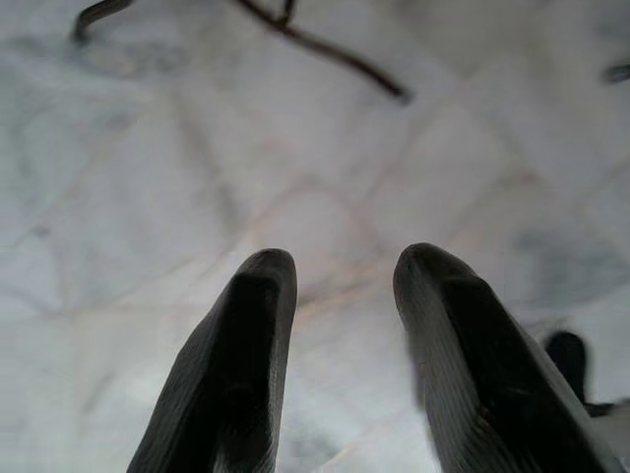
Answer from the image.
**does point (261, 239) sit further than 40 centimeters away from the lens
Reply YES or NO.**
YES.

**does point (384, 384) sit further than 100 centimeters away from the lens
Reply YES or NO.**
NO.

**does point (134, 268) sit further than 49 centimeters away from the lens
Reply YES or NO.**
YES.

**does point (359, 355) sit further than 100 centimeters away from the lens
Reply YES or NO.**
NO.

**does point (61, 358) sit further than 60 centimeters away from the lens
Reply YES or NO.**
YES.

**does point (557, 62) sit further than 42 centimeters away from the lens
Reply YES or NO.**
YES.

